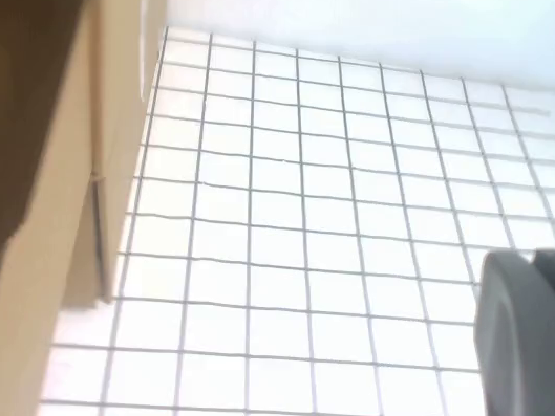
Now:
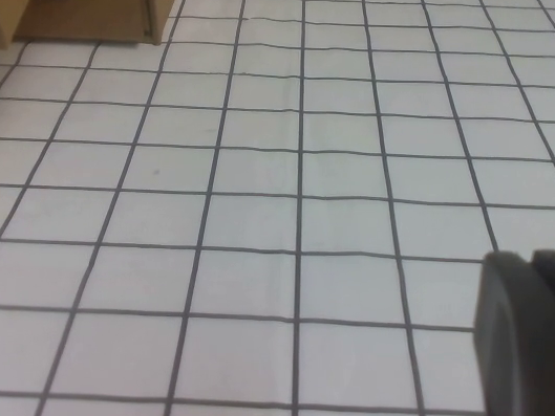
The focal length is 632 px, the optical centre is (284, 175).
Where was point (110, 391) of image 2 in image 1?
out of view
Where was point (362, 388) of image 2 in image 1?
out of view
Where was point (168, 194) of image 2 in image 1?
out of view
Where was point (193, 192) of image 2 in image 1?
out of view
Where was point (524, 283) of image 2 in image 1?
on the gripper
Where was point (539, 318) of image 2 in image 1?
on the gripper
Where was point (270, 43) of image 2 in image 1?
[217, 298]
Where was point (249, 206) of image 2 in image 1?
out of view
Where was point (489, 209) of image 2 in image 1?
out of view
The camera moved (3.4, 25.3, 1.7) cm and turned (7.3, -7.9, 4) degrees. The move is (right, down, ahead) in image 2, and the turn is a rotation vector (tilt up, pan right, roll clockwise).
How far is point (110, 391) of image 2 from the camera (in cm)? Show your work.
Same point in image 1: out of view, so can't triangulate
Estimated depth ≈ 24.5 cm
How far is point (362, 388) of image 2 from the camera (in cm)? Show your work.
Same point in image 1: out of view, so can't triangulate
Estimated depth ≈ 24.7 cm
